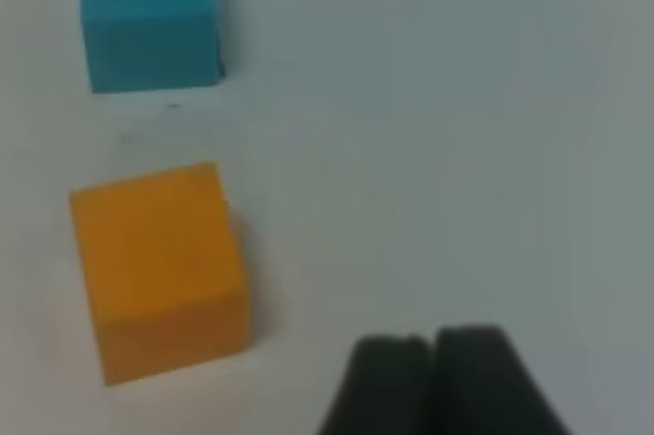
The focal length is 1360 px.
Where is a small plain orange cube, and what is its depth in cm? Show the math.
Location: (170, 297)
Opposite edges: (142, 176), (183, 364)
Span in the image = sqrt((183 - 142)^2 + (364 - 176)^2) = 192 px
Physical span ≈ 5.3 cm
Depth = focal length * physical span / span in the image = 1360 * 5.3 / 192 = 37.5 cm
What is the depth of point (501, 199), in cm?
42.6
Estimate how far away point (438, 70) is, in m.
0.457
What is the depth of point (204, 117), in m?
0.436
